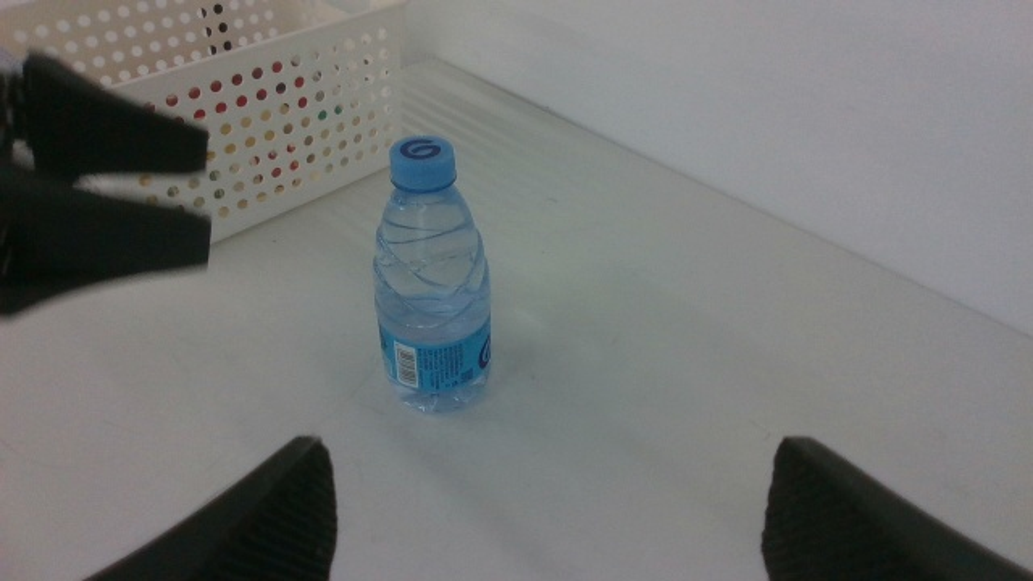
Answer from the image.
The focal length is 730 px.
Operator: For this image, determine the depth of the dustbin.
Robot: 50.3 cm
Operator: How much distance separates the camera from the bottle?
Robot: 37.3 cm
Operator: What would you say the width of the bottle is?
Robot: 6.1 cm
